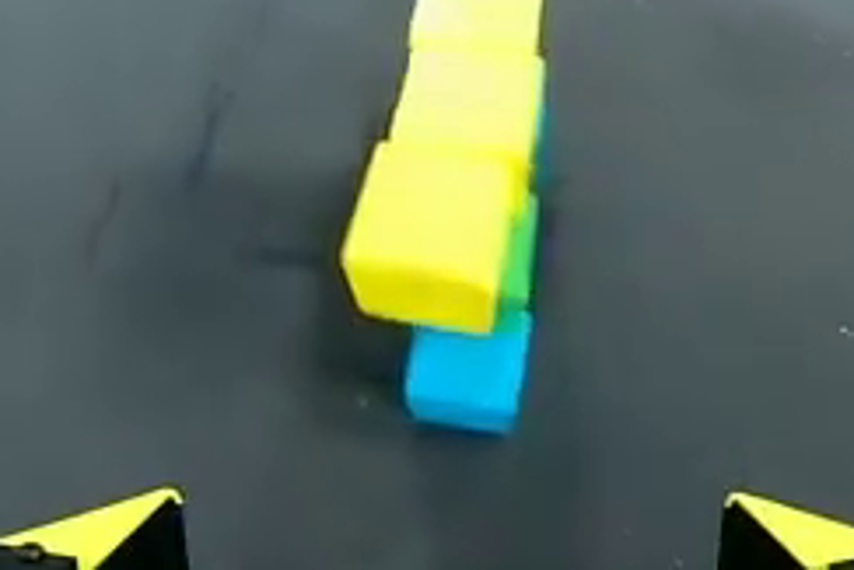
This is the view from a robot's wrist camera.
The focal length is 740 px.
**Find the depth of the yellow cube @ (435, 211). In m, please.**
The yellow cube @ (435, 211) lies at roughly 0.154 meters from the camera.

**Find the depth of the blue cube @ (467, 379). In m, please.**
The blue cube @ (467, 379) lies at roughly 0.198 meters from the camera.

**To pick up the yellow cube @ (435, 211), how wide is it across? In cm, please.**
The true width of the yellow cube @ (435, 211) is 3.2 centimeters.

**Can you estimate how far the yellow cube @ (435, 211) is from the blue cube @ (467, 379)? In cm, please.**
The Euclidean distance from the blue cube @ (467, 379) to the yellow cube @ (435, 211) measures 6.3 centimeters.

